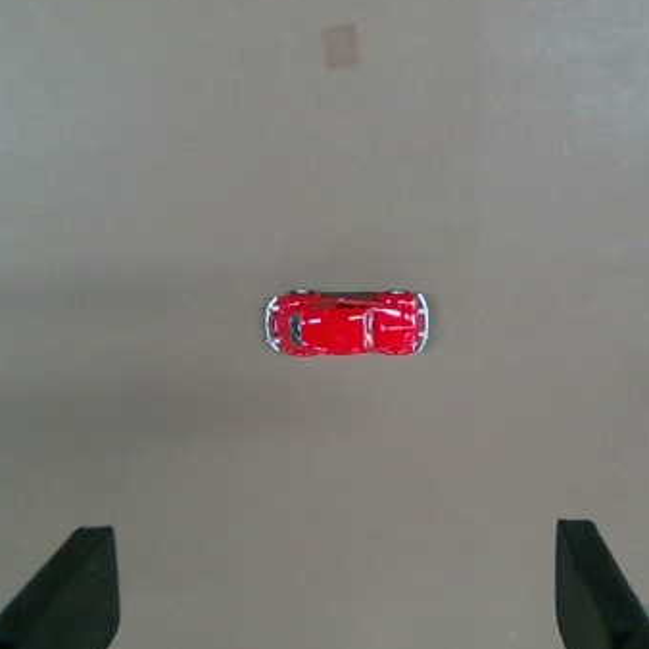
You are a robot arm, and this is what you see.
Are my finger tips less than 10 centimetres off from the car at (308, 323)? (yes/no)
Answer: No
